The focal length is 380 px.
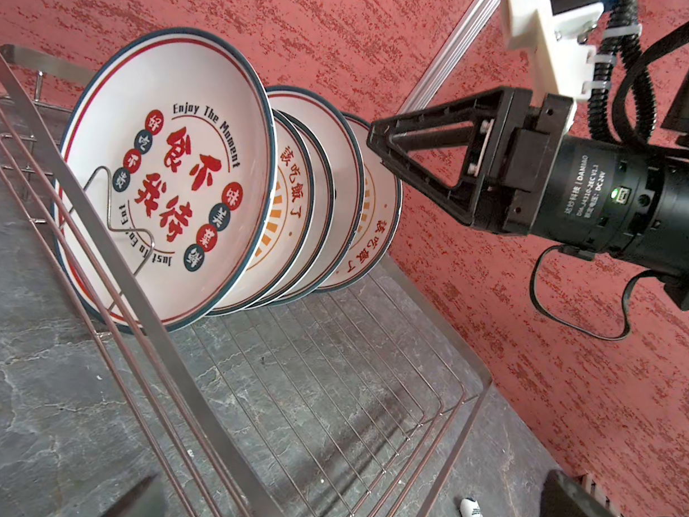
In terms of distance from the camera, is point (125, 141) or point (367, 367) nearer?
point (125, 141)

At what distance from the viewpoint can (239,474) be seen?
16.3 centimetres

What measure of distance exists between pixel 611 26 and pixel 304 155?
0.210m

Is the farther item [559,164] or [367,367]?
[367,367]

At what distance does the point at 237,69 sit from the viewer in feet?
0.834

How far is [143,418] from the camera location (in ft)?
0.865

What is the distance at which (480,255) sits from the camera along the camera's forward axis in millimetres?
784

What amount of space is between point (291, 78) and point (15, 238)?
1.541 feet

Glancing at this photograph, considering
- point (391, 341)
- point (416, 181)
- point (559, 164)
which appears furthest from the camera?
point (391, 341)

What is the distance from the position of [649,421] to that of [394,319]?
457 mm

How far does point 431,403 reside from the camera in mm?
504

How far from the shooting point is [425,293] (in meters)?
0.854

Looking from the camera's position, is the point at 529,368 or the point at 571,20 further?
the point at 529,368

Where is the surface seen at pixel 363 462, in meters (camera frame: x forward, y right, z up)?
(0.355, 0.019, -0.184)

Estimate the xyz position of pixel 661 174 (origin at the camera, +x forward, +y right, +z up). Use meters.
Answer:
(0.187, 0.158, 0.039)

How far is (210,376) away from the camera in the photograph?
32.2cm

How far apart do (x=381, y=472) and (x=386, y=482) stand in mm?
36

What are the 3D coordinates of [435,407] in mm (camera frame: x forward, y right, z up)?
(503, 123, -189)

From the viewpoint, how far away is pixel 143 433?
0.788 feet

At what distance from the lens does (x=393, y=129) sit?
23.2 centimetres

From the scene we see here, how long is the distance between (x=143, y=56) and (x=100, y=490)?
0.274m

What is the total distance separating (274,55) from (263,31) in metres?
0.039

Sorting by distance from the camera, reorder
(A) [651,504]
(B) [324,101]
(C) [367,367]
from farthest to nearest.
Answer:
(A) [651,504] → (C) [367,367] → (B) [324,101]
